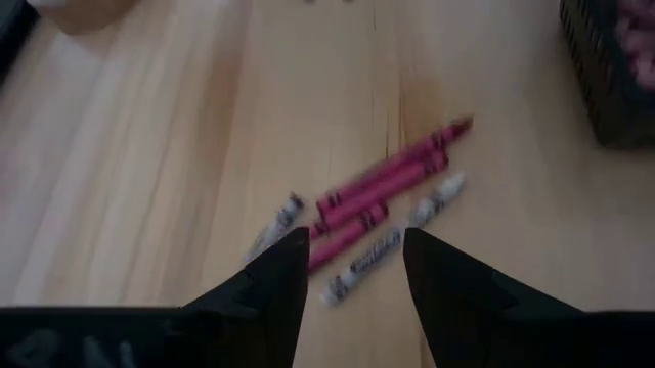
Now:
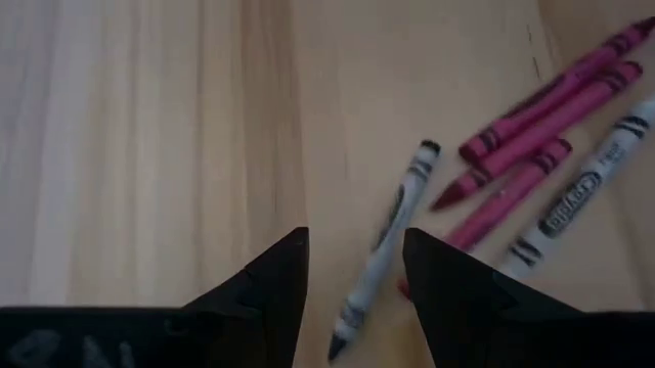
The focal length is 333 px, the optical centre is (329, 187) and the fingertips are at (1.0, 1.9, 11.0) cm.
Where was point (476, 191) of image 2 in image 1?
[317, 237]
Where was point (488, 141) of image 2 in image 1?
[332, 200]
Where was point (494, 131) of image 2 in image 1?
[337, 193]
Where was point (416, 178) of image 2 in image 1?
[277, 221]
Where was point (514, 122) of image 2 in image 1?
[351, 187]
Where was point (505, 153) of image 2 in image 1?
[340, 211]
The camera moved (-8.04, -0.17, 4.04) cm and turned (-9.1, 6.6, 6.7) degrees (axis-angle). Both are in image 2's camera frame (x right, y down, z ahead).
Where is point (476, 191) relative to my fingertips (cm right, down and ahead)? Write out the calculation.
In image 1: (317, 237)
Lens distortion: small
Without the rotation = (317, 237) rotated by (9.1, -6.6, -6.7) degrees = (281, 187)
Disparity in x = 281 - 476 = -195 px
Pixels from centre = 281 - 329 = -48 px
Depth = (focal length * move right - pixels from centre * move ahead) / disparity = (333 * (-8.04) - (-48) * 4.04) / (-195) = (-2677.32 - (-193.92)) / (-195) = -2483.4 / (-195) = 12.7 cm
Right of the camera = (x - centre x) * depth / focal length = (476 - 329) * 12.7 / 333 = 5.6 cm
Down from the camera = (y - centre y) * depth / focal length = (191 - 187) * 12.7 / 333 = 0.2 cm
From the fingertips = (right, down, depth) - fingertips = (5.6, 0.2, 12.7) - (1.0, 1.9, 11.0) = (4.6, -1.7, 1.7) cm
Would the fingertips close on that exact spot? no
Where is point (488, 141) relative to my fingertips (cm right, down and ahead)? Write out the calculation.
In image 1: (332, 200)
Lens distortion: small
Without the rotation = (332, 200) rotated by (9.1, -6.6, -6.7) degrees = (292, 149)
Disparity in x = 292 - 488 = -196 px
Pixels from centre = 292 - 329 = -37 px
Depth = (focal length * move right - pixels from centre * move ahead) / disparity = (333 * (-8.04) - (-37) * 4.04) / (-196) = (-2677.32 - (-149.48)) / (-196) = -2527.84 / (-196) = 12.9 cm
Right of the camera = (x - centre x) * depth / focal length = (488 - 329) * 12.9 / 333 = 6.2 cm
Down from the camera = (y - centre y) * depth / focal length = (141 - 187) * 12.9 / 333 = -1.8 cm
From the fingertips = (right, down, depth) - fingertips = (6.2, -1.8, 12.9) - (1.0, 1.9, 11.0) = (5.2, -3.7, 1.9) cm
Would the fingertips close on that exact spot? no
